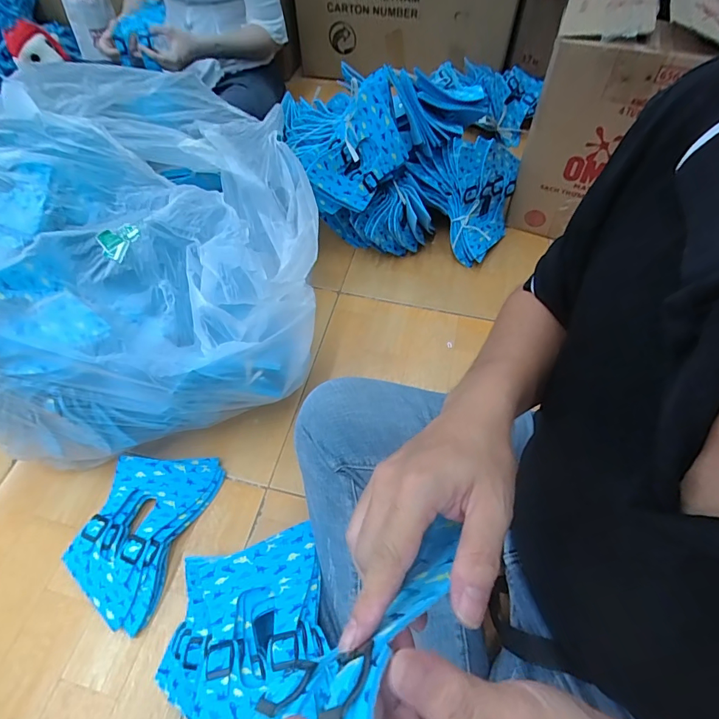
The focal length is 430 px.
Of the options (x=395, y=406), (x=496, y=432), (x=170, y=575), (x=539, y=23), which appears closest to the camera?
(x=496, y=432)

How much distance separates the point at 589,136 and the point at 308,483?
0.721 m

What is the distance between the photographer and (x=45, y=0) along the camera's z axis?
1.479 metres

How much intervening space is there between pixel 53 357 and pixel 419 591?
0.505m

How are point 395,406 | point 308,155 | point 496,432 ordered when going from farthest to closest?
point 308,155 > point 395,406 > point 496,432

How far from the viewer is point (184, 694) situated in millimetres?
498

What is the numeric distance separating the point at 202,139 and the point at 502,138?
29.58 inches

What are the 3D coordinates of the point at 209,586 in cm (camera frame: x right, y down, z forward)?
(-17.5, 26.4, 50.5)

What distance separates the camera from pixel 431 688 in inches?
6.37

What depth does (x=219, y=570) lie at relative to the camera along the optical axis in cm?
51.1

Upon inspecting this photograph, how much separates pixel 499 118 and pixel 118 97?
86.3cm

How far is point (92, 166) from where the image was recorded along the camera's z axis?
0.636 m

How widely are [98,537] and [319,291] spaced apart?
535 millimetres

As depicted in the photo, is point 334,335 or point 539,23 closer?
point 334,335

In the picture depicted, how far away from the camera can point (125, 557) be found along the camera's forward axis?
565 mm

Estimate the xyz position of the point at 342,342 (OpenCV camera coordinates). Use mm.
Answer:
(-32, -31, 791)

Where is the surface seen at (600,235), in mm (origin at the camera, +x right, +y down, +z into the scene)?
(148, -76, 266)

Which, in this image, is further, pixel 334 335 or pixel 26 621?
pixel 334 335

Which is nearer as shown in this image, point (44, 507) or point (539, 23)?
point (44, 507)

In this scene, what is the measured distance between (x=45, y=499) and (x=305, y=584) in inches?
16.84

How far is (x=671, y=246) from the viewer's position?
0.701 feet

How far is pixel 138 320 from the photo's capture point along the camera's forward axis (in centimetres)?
60.3

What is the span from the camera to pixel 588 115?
701 millimetres
